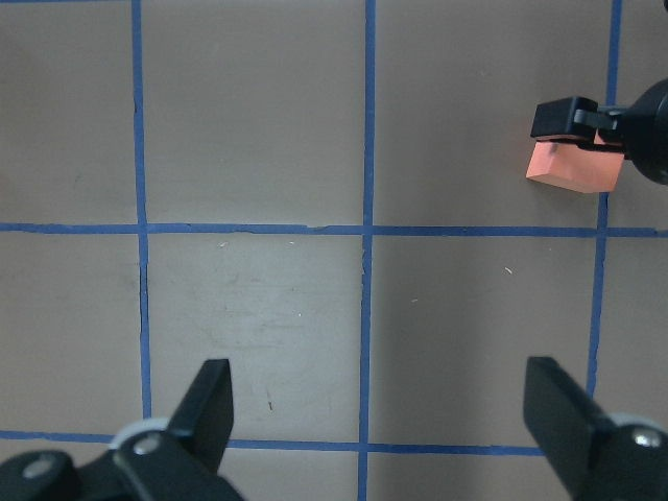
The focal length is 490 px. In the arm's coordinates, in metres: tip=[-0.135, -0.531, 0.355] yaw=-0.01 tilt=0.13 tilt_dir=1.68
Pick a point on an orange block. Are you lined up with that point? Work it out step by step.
Orange block: pixel (565, 166)
Going straight down, the gripper lands at: (367, 259)
Offset right in the picture ≈ 0.179 m
Offset up in the picture ≈ 0.088 m
Picture right, in the arm's axes = (cos(yaw), sin(yaw)) = (cos(-0.01), sin(-0.01)) = (1.000, -0.010)
Picture up, in the arm's axes = (-sin(yaw), cos(yaw)) = (0.010, 1.000)
Move = offset right × picture right + offset up × picture up = 0.179 × (1.000, -0.010) + 0.088 × (0.010, 1.000) = (0.180, 0.086) m
Goal = tip + move = (-0.135, -0.531) + (0.180, 0.086) = (0.045, -0.445) m
Length of the move = √(0.180² + 0.086²) = 0.199 m
Lined up (within 0.02 m)? 0.199 ≥ 0.02, so no
